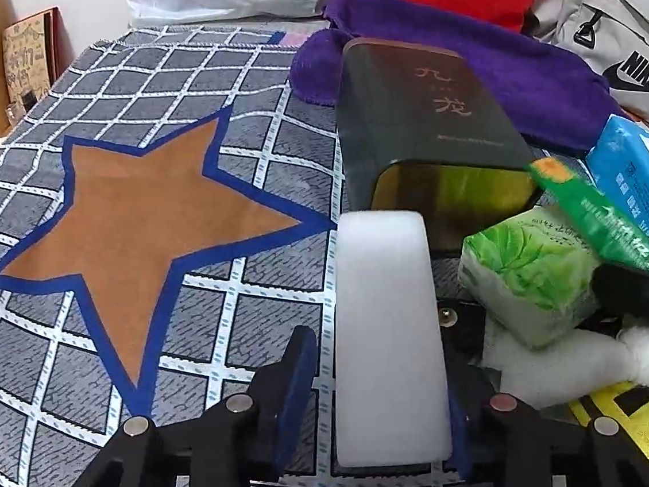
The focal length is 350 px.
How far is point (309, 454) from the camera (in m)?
0.112
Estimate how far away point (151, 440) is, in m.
0.059
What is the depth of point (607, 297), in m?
0.117
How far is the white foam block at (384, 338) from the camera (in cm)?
9.3
